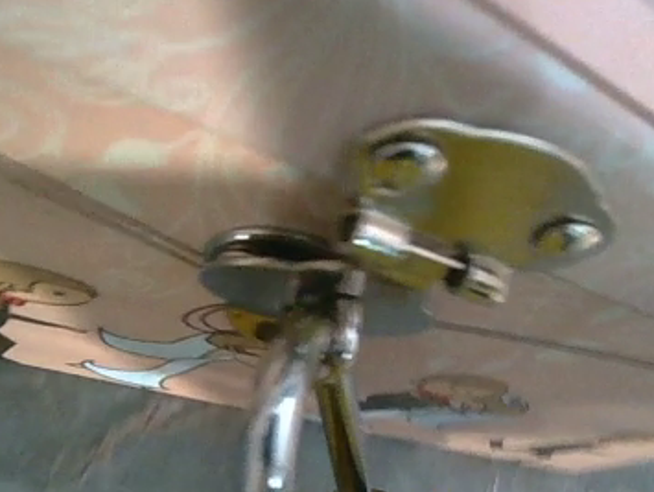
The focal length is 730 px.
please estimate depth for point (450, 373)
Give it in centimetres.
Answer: 9.2 centimetres
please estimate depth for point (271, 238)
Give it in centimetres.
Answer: 6.0 centimetres
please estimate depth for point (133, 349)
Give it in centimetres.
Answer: 9.3 centimetres
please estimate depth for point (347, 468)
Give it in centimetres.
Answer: 7.6 centimetres
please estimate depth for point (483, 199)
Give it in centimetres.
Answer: 5.3 centimetres
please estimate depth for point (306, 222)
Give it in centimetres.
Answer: 5.8 centimetres
